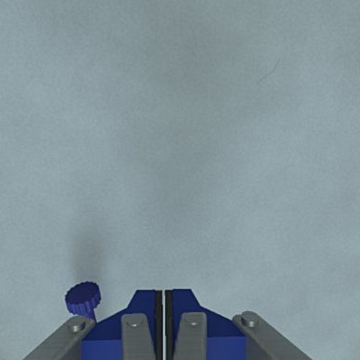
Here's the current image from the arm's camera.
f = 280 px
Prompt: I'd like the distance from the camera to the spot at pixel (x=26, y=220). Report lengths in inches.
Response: 3.7 inches

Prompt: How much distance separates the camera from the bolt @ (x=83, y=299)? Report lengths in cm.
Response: 9.4 centimeters

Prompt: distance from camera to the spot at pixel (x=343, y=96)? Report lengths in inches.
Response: 3.8 inches

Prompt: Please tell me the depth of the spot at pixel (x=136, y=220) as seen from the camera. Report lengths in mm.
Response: 99 millimeters

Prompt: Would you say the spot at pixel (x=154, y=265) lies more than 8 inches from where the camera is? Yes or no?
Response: no

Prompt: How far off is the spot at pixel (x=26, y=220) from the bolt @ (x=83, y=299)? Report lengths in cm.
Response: 3.3 centimeters

